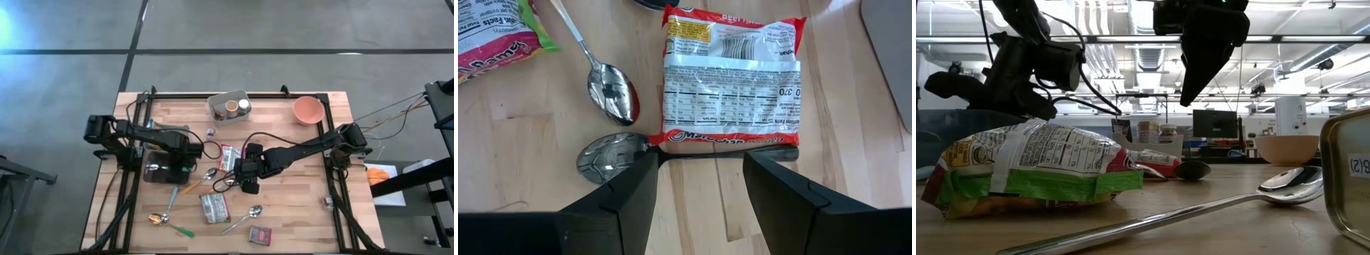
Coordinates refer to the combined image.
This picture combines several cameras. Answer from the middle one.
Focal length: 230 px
So if I just push forward from here, do I pass within 2 cm of the red noodle packet at [731, 78]? Answer in JSON. Answer: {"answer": false}
